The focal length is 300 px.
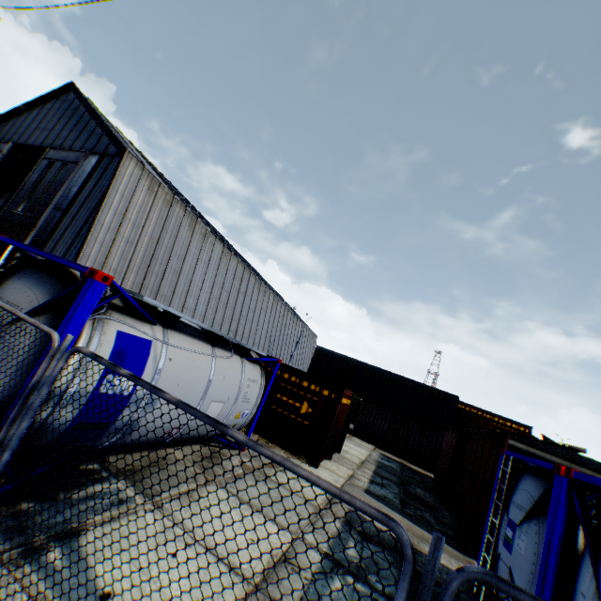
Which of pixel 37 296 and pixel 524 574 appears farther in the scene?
pixel 524 574

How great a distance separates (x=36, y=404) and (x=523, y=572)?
23.8ft

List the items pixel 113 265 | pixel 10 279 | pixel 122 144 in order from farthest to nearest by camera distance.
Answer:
pixel 122 144 > pixel 113 265 > pixel 10 279

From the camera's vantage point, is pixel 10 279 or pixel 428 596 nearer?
pixel 428 596

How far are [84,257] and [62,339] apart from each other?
1579 cm

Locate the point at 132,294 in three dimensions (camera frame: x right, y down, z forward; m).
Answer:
(-2.74, -0.10, 4.92)

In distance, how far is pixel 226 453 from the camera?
860 cm

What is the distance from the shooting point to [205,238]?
85.3ft

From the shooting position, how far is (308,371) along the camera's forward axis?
27.4 meters

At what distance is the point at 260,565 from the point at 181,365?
11.6 ft

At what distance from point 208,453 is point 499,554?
6.68m

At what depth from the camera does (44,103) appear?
25.4 metres

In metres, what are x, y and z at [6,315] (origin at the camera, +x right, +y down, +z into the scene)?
(-4.18, 0.22, 4.27)

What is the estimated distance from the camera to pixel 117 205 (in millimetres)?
18250

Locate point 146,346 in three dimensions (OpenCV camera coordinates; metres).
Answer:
(-2.64, 0.80, 5.17)

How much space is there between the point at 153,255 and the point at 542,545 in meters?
22.5

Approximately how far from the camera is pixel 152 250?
2091 centimetres

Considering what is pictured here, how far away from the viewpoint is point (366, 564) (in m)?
5.74

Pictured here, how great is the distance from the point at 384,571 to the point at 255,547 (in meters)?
2.78

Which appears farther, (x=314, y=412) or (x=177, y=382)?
(x=314, y=412)

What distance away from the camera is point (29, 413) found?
3002 millimetres

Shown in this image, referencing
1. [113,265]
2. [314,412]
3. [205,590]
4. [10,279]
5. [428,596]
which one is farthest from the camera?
[113,265]

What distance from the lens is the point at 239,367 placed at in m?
8.20
